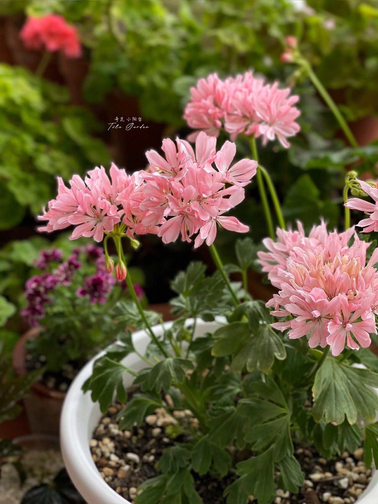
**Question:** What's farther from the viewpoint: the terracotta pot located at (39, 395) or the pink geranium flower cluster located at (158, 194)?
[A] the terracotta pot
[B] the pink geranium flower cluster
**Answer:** A

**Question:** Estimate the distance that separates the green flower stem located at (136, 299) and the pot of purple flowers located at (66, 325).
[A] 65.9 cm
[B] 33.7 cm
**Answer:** B

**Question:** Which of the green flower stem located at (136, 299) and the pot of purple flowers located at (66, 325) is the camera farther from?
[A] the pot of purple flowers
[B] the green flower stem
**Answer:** A

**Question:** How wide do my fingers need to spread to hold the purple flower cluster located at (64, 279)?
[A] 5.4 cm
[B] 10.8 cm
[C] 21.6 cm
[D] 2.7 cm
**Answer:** B

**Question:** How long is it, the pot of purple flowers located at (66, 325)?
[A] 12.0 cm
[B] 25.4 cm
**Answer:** B

